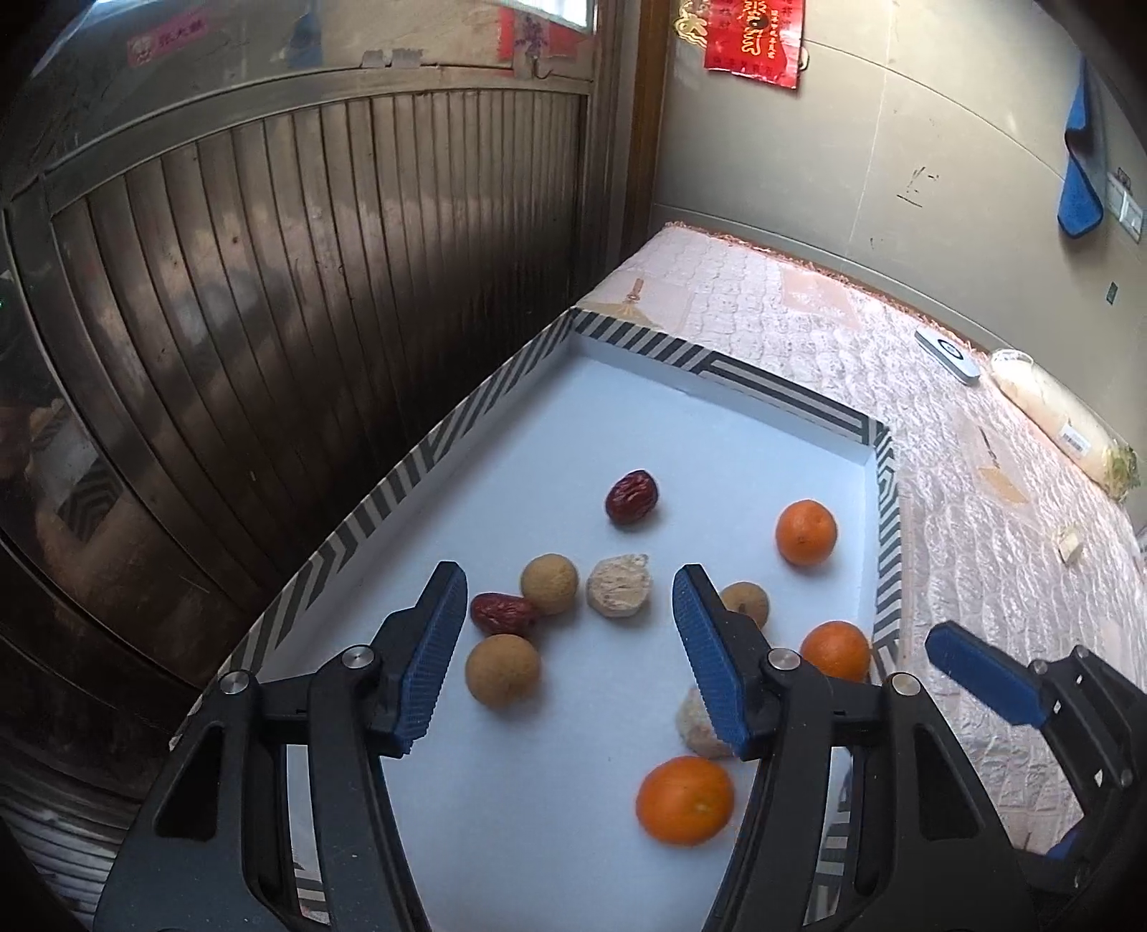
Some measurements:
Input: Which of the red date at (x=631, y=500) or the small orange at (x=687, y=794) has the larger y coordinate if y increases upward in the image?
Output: the red date
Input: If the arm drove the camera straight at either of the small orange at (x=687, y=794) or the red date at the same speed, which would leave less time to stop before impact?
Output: the small orange
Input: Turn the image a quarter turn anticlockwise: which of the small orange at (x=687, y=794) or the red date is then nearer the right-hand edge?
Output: the small orange
